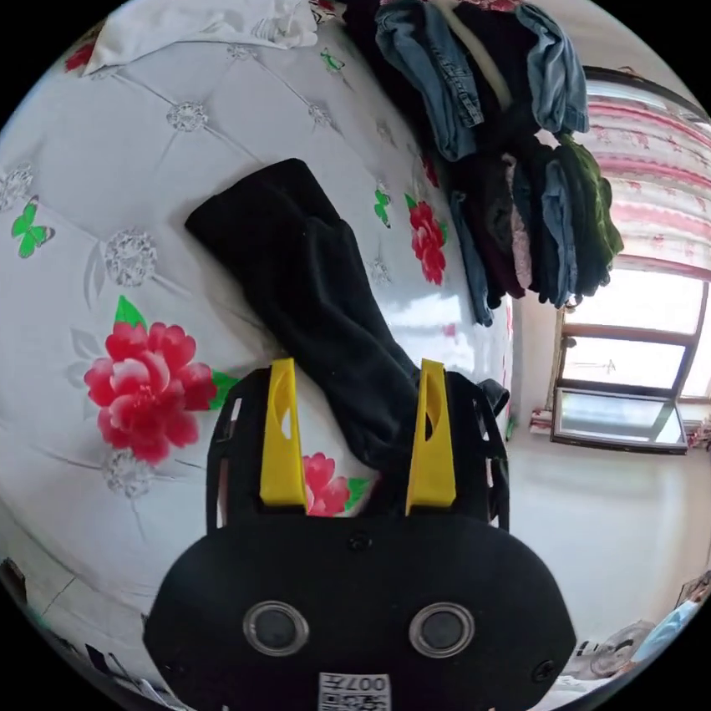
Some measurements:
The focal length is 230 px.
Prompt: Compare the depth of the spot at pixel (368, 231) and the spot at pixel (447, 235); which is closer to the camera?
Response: the spot at pixel (368, 231)

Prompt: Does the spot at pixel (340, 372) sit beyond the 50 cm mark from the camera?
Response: no

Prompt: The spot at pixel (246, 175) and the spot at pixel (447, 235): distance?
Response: 42.0 cm

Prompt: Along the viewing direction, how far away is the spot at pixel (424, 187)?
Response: 35.4 cm

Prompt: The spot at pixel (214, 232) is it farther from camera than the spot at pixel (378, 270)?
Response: no

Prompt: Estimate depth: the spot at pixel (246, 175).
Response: 14.0 cm

